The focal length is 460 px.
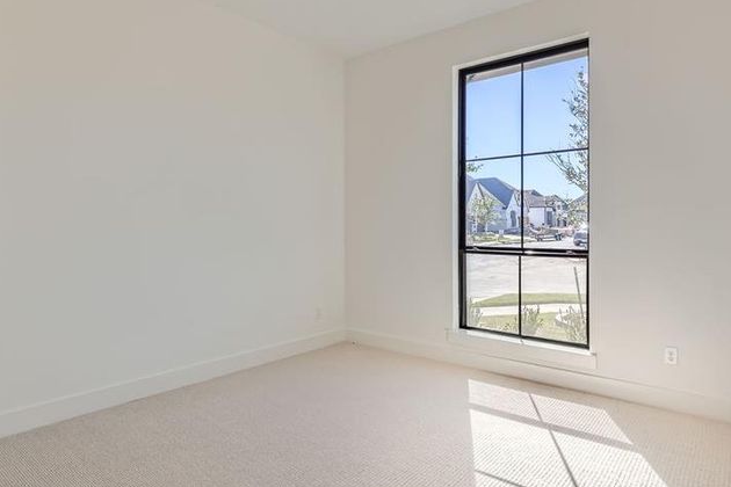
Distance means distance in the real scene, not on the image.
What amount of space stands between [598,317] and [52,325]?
3376 millimetres

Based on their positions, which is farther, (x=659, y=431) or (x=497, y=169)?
(x=497, y=169)

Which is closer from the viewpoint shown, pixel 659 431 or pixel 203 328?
pixel 659 431

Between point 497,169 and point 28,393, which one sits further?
point 497,169

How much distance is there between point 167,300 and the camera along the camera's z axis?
3.38 metres

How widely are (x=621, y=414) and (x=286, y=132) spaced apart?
10.9ft

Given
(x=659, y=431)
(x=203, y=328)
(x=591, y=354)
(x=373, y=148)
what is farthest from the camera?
(x=373, y=148)

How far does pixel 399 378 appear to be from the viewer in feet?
11.3

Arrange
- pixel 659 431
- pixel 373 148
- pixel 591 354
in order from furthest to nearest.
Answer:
pixel 373 148
pixel 591 354
pixel 659 431

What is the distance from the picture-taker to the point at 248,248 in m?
3.85

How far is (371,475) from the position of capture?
6.96 ft

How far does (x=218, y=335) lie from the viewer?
3.66 metres

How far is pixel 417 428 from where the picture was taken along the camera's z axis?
8.51 ft

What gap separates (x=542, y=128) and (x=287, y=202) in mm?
2216

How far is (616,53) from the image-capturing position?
283cm

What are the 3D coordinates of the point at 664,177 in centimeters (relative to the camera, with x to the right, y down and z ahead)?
(185, -40, 266)

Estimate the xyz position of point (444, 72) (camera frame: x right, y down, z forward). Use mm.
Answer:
(676, -1429, 3760)

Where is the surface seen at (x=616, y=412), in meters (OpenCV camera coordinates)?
(1.53, 1.03, 2.68)

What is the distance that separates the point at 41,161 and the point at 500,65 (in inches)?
123

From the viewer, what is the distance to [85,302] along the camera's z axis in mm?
3005

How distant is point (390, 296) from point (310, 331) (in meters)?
0.80

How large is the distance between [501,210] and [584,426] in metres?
1.68

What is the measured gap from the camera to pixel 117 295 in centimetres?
314
